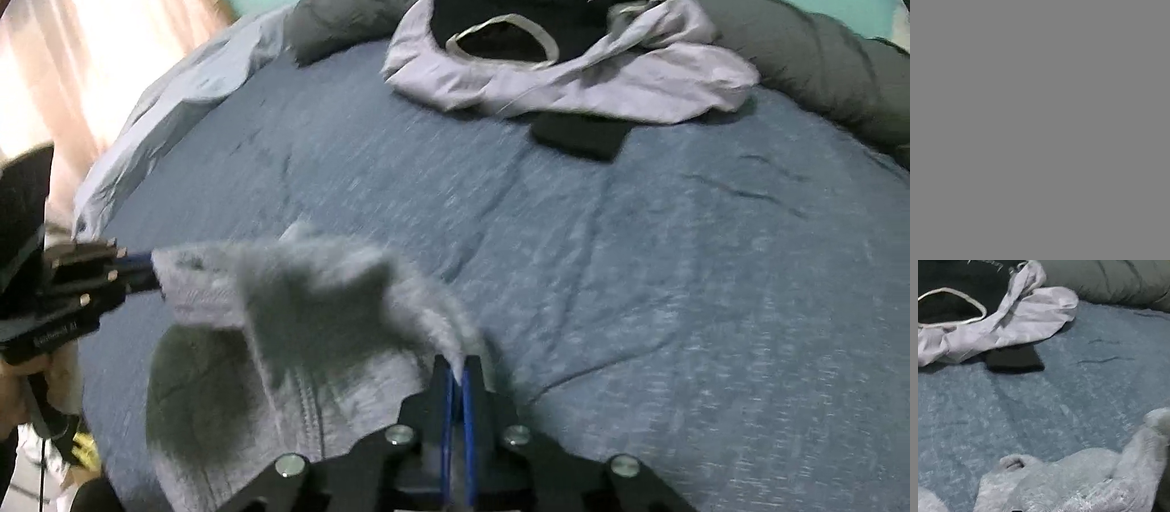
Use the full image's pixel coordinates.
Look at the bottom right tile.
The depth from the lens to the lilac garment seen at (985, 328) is 0.48 m.
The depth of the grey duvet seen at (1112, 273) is 0.88 m.
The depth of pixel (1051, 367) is 0.52 m.
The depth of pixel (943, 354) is 0.44 m.
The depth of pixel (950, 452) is 0.31 m.
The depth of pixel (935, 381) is 0.42 m.
